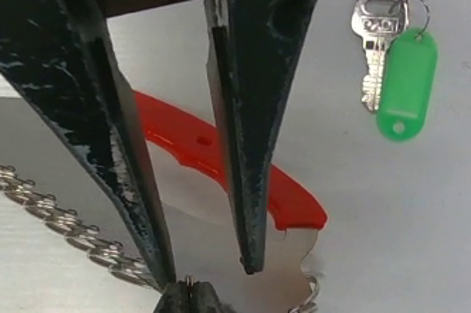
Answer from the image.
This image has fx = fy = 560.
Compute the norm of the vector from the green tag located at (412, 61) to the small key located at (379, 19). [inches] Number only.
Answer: 1.0
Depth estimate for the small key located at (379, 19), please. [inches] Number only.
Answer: 9.6
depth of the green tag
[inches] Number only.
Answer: 9.4
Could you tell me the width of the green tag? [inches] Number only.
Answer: 0.8
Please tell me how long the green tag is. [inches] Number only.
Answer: 1.9
